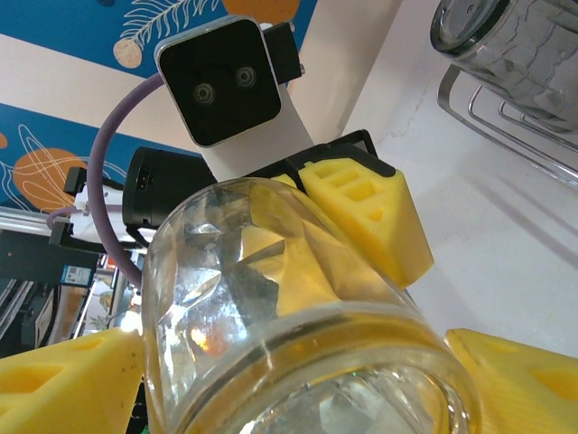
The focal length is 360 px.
What distance is the smoky grey cup at pixel (506, 41) from the camera at (inches)? Number only. Answer: 8.6
What's the distance to the spot at (57, 268) from the camera position (inches)? Number only. Answer: 35.9
Can you measure the smoky grey cup at pixel (506, 41) to the spot at (99, 240) (inches)? Number only. Answer: 16.2
What's the camera's distance to the spot at (41, 264) (inches)? Number only. Answer: 35.1
From this vantage point, how far off is the spot at (135, 339) (inches)? Number only. Answer: 3.5
Can you tell how far the spot at (263, 134) is from the camera (inches)? Number only. Answer: 6.7
Tell me the distance between the spot at (263, 134) and the spot at (489, 260). Measure in inches. Number only. Answer: 12.0
Along the viewing direction, how far away is the spot at (489, 260) (inches)? Number only. Answer: 14.2
